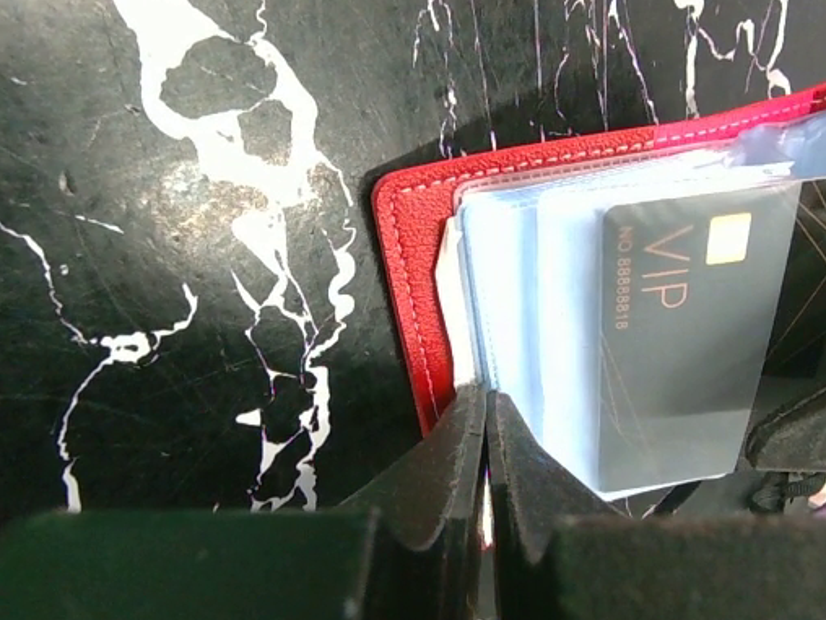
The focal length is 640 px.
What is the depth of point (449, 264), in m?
0.128
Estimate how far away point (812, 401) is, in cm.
13.2
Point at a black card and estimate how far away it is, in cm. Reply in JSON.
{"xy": [719, 282], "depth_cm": 13.7}
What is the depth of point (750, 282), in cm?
13.8
